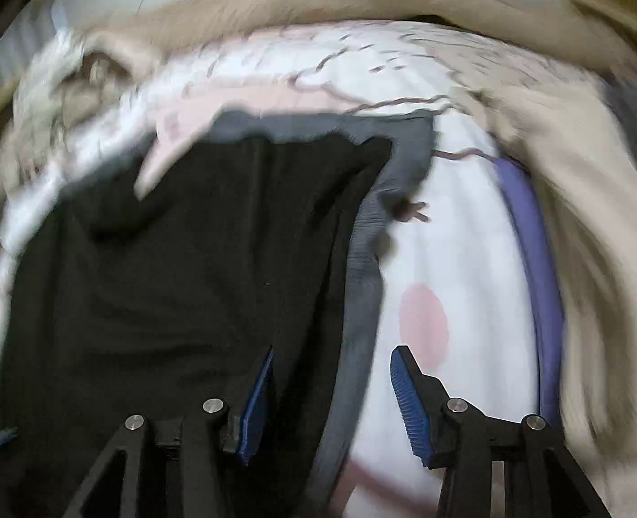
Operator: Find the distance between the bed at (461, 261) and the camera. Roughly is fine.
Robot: Close to 16 centimeters.
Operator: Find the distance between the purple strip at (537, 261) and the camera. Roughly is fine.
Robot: Close to 14 centimeters.
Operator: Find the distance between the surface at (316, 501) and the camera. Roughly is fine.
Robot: Close to 9 centimeters.
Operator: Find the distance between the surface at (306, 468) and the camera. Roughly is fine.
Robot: Close to 10 centimeters.
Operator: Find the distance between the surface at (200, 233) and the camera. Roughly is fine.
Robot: Close to 19 centimeters.
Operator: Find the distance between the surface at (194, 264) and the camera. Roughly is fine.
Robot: Close to 18 centimeters.
